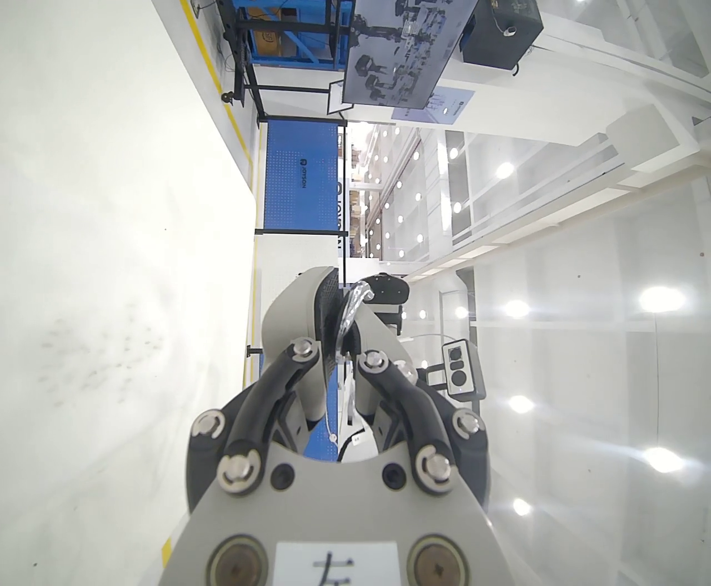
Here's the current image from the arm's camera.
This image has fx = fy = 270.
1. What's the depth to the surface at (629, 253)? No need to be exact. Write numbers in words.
Three hundred eighty-three centimetres
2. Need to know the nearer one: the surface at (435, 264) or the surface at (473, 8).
The surface at (473, 8)
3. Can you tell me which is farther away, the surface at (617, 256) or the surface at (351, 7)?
The surface at (617, 256)
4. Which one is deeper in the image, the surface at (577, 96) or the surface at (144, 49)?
The surface at (577, 96)
